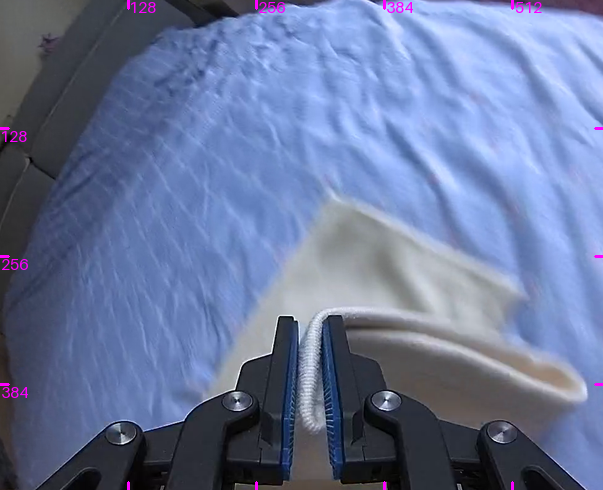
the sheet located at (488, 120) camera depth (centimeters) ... 32.9
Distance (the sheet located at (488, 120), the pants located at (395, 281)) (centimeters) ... 18.4
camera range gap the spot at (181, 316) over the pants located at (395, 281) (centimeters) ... 19.4
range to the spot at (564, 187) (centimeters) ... 26.0
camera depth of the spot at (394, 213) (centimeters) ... 35.9
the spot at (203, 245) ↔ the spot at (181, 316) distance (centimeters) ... 10.9
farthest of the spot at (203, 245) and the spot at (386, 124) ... spot at (203, 245)
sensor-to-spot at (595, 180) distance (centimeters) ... 24.3
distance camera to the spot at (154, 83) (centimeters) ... 106.6
